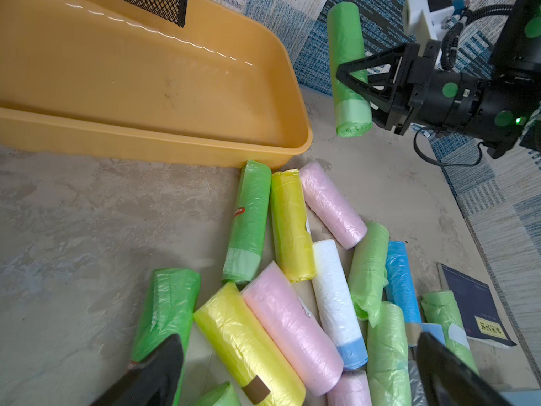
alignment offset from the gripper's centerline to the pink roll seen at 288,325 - 1 cm left / 12 cm down
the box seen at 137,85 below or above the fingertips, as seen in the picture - above
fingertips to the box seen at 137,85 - 21 cm left / 8 cm up / 28 cm forward
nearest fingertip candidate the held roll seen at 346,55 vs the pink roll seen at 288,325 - the pink roll
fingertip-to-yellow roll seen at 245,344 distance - 15 cm
